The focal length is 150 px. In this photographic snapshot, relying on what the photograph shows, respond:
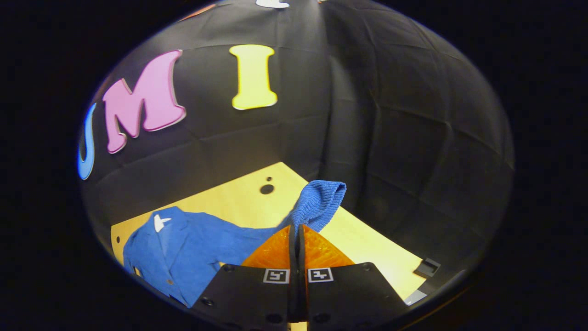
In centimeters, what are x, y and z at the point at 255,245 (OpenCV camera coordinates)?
(-10.3, 22.3, 32.4)

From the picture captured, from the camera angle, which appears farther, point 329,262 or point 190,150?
point 190,150

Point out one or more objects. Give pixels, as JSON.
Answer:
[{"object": "sleeve", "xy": [316, 204]}]

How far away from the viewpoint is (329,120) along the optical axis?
2.417 ft

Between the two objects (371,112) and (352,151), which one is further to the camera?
(352,151)

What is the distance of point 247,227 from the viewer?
377 mm

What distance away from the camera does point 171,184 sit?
413 millimetres

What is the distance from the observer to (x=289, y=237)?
11.1 centimetres

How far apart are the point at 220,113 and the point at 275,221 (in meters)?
0.42

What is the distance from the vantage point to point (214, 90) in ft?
1.16

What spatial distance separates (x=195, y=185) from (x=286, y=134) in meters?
0.46

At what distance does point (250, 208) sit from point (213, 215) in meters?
0.14

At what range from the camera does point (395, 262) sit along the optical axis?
0.730ft

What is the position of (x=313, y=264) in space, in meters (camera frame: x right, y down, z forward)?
(0.011, 0.068, 0.074)

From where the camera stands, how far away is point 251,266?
0.06 meters

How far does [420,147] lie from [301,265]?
0.63 meters

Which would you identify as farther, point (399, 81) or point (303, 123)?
point (303, 123)

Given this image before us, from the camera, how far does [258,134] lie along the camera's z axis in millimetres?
549
